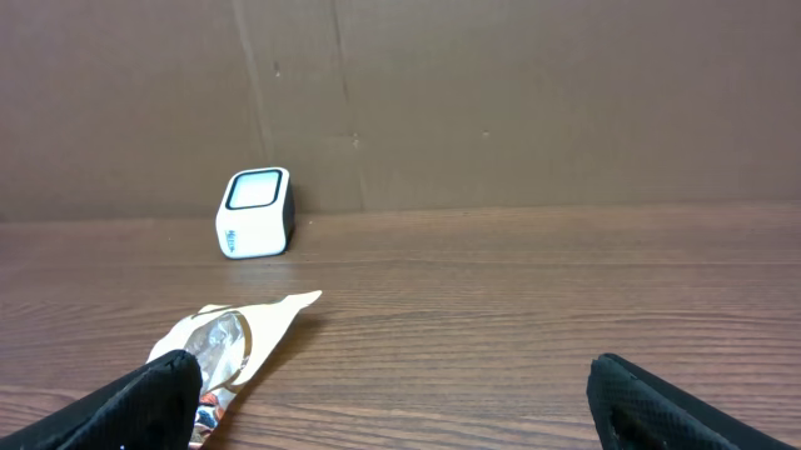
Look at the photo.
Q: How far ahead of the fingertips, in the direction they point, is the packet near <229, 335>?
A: Looks like 19.5 centimeters.
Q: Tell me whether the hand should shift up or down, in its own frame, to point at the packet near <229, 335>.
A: Go down.
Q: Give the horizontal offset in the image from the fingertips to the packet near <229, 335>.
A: 14.1 centimeters to the left, roughly.
